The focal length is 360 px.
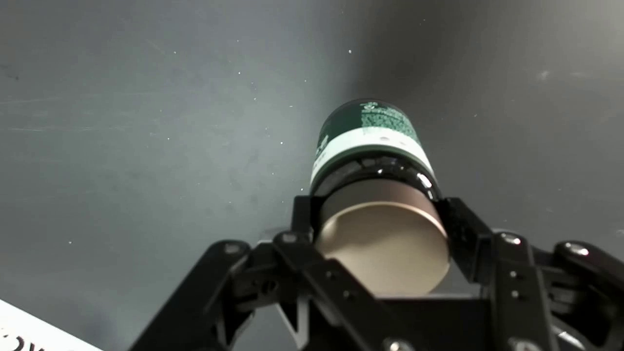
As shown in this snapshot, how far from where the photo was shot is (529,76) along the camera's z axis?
0.35 metres

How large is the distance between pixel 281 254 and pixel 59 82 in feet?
1.22

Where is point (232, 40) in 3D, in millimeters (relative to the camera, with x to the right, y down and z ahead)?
(-80, -133, 348)

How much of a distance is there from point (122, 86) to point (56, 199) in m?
0.16

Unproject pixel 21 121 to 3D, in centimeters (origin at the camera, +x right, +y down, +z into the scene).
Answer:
(-30.8, -5.9, 37.7)

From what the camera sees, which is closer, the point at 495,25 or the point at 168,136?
the point at 495,25

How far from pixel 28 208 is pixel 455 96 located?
488mm

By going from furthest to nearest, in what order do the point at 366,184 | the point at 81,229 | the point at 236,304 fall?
the point at 81,229
the point at 366,184
the point at 236,304

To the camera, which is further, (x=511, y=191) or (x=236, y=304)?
(x=511, y=191)

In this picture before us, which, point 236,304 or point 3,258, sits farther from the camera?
point 3,258

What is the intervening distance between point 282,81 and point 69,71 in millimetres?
213

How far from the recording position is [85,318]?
46.0 centimetres

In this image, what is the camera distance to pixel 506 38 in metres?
0.34

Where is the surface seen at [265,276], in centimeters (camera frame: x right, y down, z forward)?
(-1.5, 3.2, 11.4)

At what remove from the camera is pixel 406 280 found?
150 millimetres

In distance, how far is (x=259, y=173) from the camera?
1.288ft

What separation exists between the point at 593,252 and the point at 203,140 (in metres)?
0.34

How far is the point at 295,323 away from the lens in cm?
11.5

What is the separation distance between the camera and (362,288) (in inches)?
3.57

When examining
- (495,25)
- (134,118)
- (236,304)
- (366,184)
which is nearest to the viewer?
(236,304)

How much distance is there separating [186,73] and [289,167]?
142 millimetres

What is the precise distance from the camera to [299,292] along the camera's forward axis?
0.334 feet

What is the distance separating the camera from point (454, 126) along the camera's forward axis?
1.219 feet
